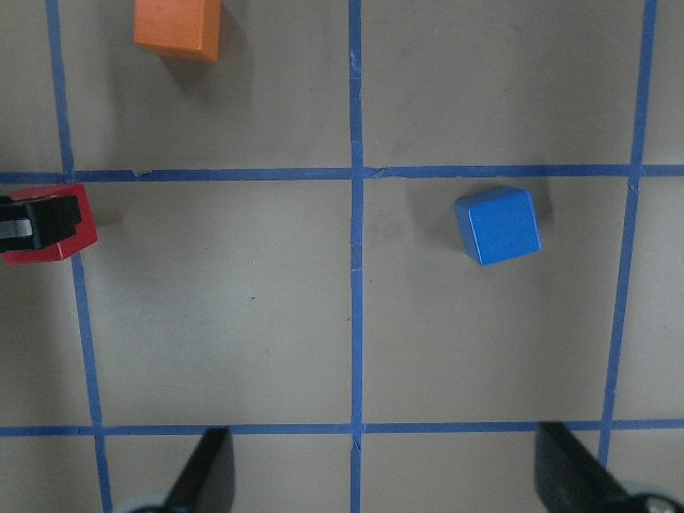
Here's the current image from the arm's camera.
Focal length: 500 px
closer one? pixel (26, 111) / pixel (545, 478) pixel (545, 478)
Length of the straight line joining pixel (180, 316) and pixel (83, 414), in cm? Leave out the unit. 13.7
Estimate the distance from the camera to pixel (237, 98). Report lengths in cm. Leave out the unit. 41.1
What's the distance to pixel (180, 316) from the camera position, in cm? Leave out the unit. 44.9
At what distance from the camera does pixel (83, 414) appear, in cm? Leave out the unit. 46.8
Tell me the distance between the camera and pixel (207, 237). Report lengths in cm. Leave out the unit. 43.4
So is pixel (188, 174) further from the camera than 30 cm, would you say? Yes or no? Yes.
